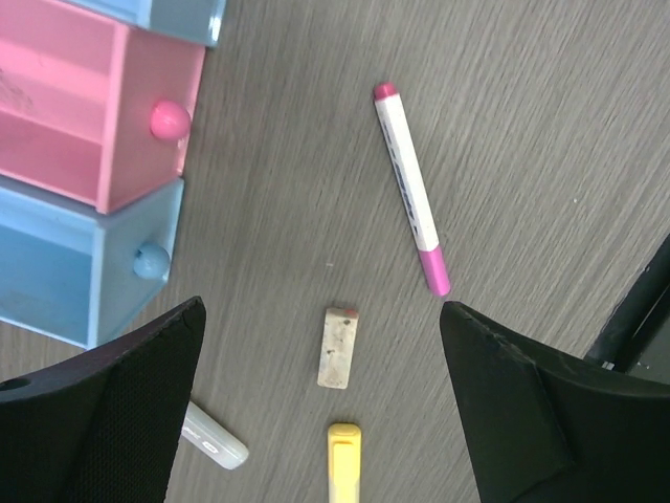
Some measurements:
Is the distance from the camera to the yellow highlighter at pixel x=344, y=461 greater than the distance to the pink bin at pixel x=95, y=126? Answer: Yes
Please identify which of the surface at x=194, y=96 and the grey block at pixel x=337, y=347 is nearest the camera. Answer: The surface at x=194, y=96 is closer.
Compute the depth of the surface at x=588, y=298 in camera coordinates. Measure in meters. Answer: 0.248 m or so.
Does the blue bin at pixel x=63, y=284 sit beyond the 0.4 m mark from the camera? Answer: No
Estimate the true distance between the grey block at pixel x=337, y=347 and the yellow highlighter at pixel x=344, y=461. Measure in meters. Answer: Approximately 0.094 m.
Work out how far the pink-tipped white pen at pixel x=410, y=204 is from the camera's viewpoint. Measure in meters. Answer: Close to 0.229 m.
